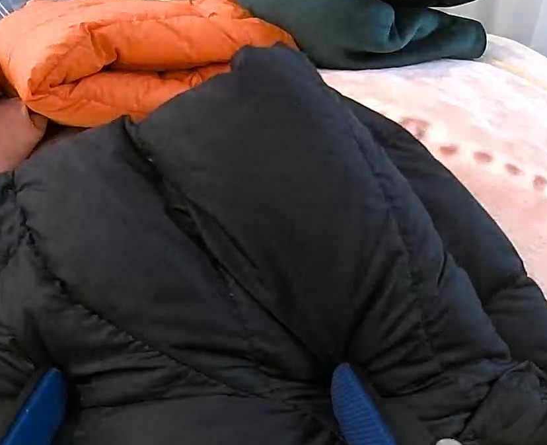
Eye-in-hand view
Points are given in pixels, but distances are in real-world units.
> What's the distance between the spot at [7, 246] and the spot at [524, 98]?
401 mm.
> What's the distance between the spot at [24, 275] and the spot at [493, 207]?
201 mm.
> What's the distance between the spot at [357, 438] and the spot at [365, 16]?
310 mm.
